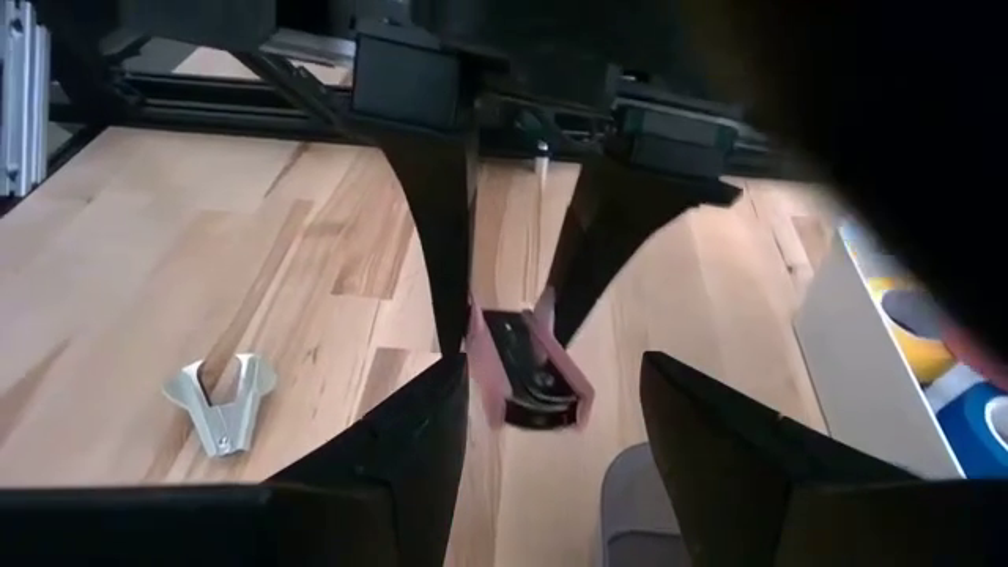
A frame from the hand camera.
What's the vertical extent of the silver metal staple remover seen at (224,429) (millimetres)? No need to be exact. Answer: 26 mm
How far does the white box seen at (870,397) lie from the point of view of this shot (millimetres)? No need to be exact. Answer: 259 mm
